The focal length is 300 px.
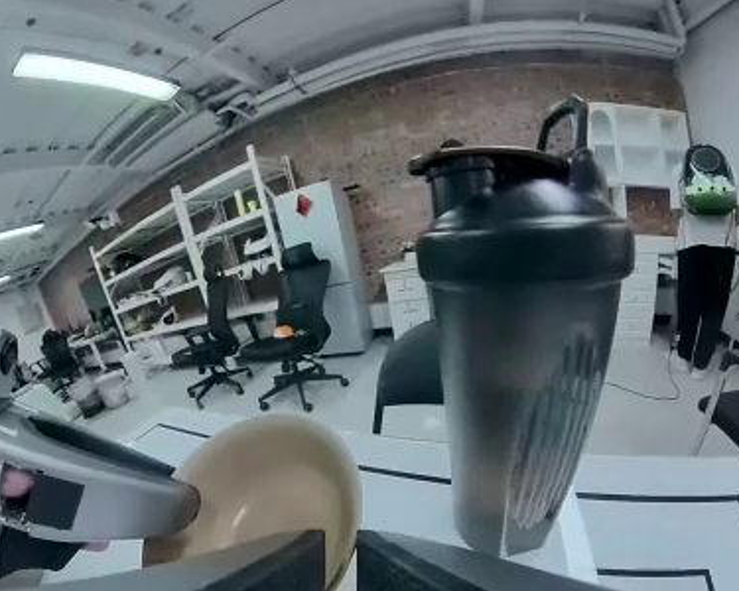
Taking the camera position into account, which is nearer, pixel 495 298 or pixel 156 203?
pixel 495 298

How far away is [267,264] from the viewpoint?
2.617m

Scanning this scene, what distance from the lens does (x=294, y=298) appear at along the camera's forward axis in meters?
2.323

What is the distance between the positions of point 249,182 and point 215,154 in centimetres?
79.7

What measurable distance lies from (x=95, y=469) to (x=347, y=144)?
3191mm

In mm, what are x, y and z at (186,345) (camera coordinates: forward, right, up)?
(3722, -2571, -596)

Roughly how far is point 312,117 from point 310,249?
60.89 inches

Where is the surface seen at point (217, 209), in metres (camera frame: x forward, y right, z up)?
(3.245, -1.687, 1.049)

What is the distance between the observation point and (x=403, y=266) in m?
2.543

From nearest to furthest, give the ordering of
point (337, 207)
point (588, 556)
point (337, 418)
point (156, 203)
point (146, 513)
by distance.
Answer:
point (146, 513), point (588, 556), point (337, 418), point (337, 207), point (156, 203)

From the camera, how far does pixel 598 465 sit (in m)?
0.194

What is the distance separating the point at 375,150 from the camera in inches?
111.58

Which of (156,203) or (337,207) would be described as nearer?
(337,207)

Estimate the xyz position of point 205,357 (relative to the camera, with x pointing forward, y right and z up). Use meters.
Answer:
(2.234, -1.360, -0.463)

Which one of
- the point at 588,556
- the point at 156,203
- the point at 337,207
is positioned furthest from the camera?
the point at 156,203

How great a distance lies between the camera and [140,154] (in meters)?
2.731

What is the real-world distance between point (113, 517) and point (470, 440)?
0.536ft

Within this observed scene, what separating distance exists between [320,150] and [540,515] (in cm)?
328.0

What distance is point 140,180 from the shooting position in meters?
3.451

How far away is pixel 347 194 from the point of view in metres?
2.976

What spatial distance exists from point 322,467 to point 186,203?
338.6cm

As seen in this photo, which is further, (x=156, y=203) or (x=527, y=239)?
(x=156, y=203)

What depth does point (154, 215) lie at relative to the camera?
9.154ft
